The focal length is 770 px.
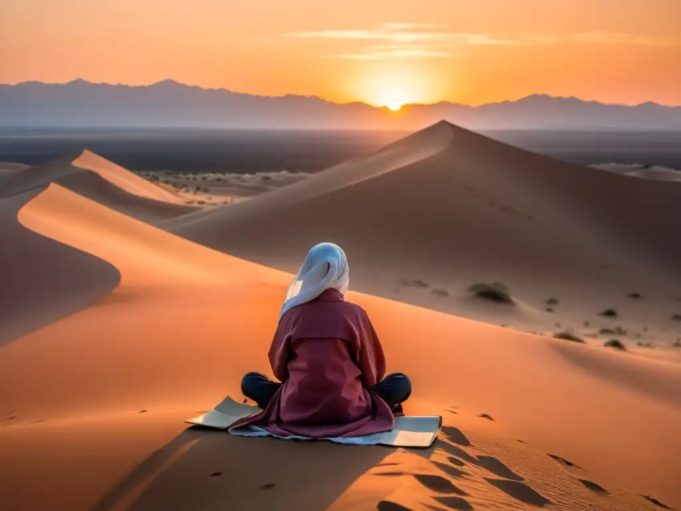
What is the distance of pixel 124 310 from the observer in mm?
8773

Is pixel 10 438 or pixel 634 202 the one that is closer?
pixel 10 438

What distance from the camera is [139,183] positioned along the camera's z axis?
3894 centimetres

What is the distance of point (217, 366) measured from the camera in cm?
710

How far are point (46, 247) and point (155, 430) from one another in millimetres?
6855

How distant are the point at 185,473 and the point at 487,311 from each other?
11539mm

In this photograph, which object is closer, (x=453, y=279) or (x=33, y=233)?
(x=33, y=233)

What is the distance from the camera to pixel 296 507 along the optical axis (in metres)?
3.88

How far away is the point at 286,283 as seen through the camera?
11.8 m

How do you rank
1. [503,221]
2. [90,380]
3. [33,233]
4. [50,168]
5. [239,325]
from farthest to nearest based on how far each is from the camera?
[50,168] → [503,221] → [33,233] → [239,325] → [90,380]

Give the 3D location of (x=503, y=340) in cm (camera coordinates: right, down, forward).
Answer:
(198, 104, 940)

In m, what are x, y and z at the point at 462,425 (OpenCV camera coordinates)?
(0.91, 1.26, 5.71)

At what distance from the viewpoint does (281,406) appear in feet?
15.7

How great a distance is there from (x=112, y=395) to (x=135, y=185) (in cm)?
3207

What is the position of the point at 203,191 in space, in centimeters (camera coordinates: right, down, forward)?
(-792, -366, 4444)

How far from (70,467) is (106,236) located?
9.64 m

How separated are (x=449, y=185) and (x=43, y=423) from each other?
2084 centimetres

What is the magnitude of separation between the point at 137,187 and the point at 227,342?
100ft

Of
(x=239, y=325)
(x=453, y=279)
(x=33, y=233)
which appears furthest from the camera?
(x=453, y=279)

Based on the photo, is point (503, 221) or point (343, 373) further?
point (503, 221)

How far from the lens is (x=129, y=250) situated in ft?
41.6

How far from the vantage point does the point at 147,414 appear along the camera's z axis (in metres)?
5.45

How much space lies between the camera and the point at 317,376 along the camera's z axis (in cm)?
462
